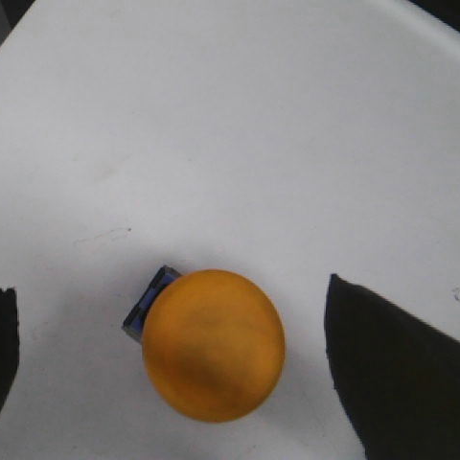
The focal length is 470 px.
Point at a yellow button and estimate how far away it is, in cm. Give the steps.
Location: (214, 344)
Edge pixels: (213, 270), (213, 421)
Size in the image = 421 - 270 = 151 px
Actual size ≈ 3.8 cm
Depth = focal length * actual size / size in the image = 470 * 3.8 / 151 = 11.8 cm
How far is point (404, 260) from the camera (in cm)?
21.4
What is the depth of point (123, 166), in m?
0.205
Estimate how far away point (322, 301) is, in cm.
20.6
